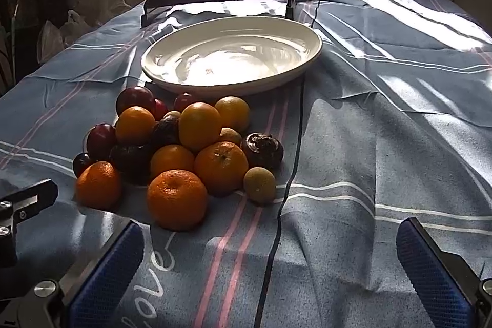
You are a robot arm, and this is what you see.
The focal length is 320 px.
Operator: camera frame: the location of the white plate at [239, 56] relative to the small yellow fruit at [259, 183], as left/right, up/down, forward/back distances? Use inches.
Robot: left 1.5, up 6.1 and forward 8.9
Operator: Would a 1.7 inches gap between the fingers be wide enough for the small yellow fruit at [259, 183]? Answer yes or no.
Robot: Yes
